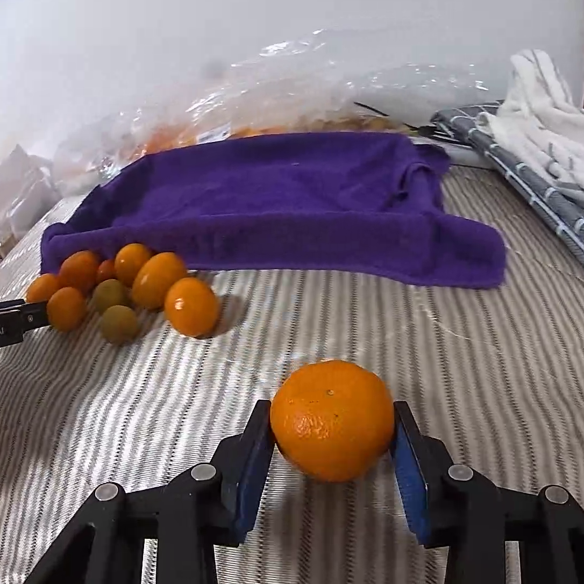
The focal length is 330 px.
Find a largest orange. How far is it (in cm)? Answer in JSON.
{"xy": [332, 411], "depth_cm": 9.9}
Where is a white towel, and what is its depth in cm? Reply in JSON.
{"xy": [568, 144], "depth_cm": 21.7}
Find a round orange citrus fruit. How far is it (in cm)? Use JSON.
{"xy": [192, 307], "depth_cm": 16.6}
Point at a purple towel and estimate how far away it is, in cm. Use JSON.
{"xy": [356, 203], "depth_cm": 26.0}
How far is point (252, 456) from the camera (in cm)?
8.5
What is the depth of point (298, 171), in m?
0.32
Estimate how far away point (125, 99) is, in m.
0.41
